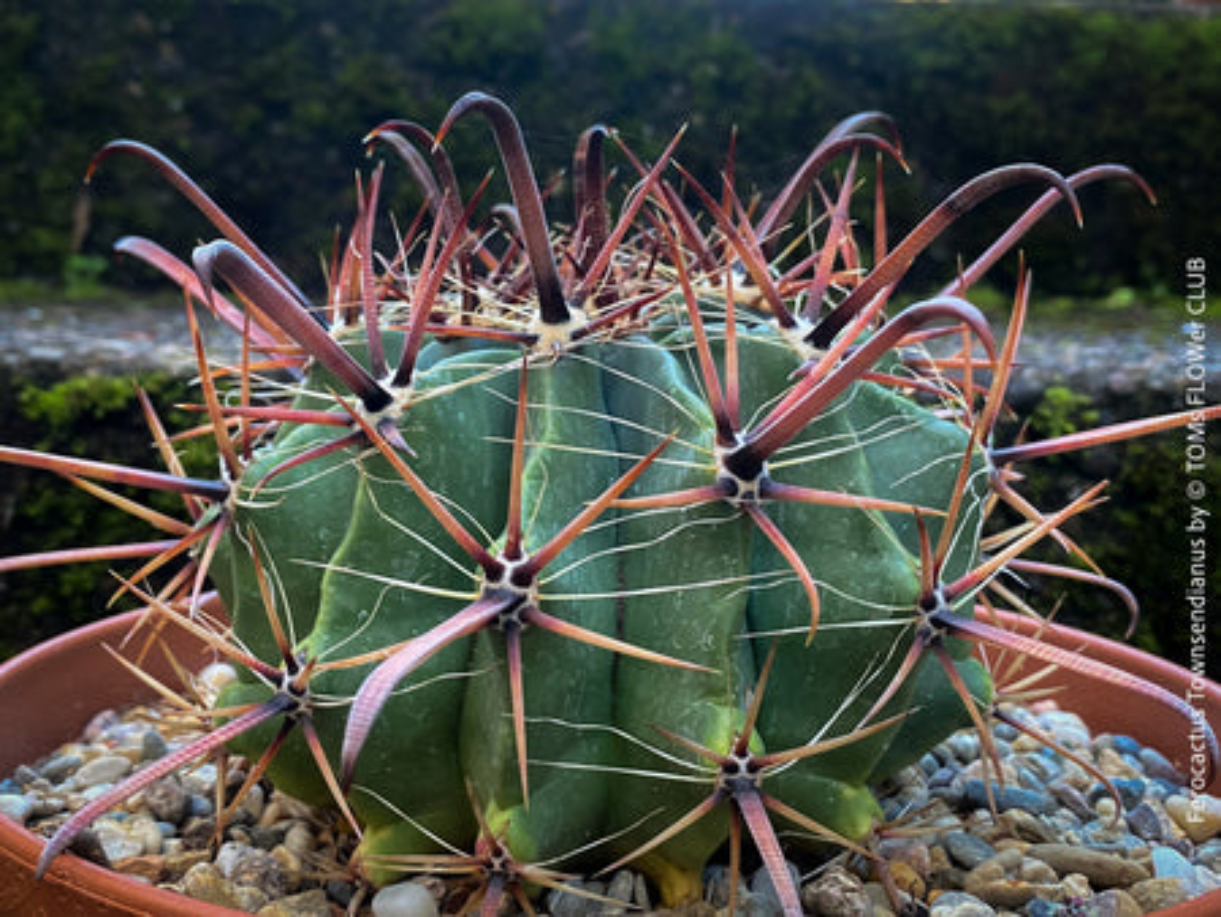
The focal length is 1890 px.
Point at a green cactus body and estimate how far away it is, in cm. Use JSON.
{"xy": [606, 592], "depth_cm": 27.8}
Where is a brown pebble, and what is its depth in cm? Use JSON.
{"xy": [1089, 864], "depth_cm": 31.3}
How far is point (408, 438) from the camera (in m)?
0.28
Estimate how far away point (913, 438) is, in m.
0.30
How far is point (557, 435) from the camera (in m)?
0.28
